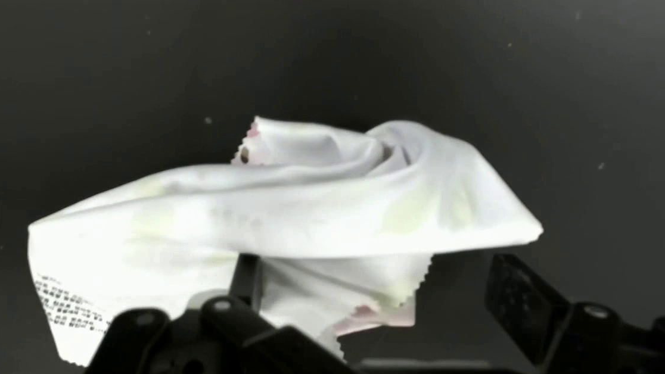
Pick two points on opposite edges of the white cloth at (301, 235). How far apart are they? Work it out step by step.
True size ≈ 19.1 cm
Endpoints: (28, 247), (540, 225)
Size in the image = √((540 − 28)² + (247 − 225)²) = 512 px
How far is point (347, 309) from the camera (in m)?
0.161
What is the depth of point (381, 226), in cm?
14.5
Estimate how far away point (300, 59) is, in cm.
15.9
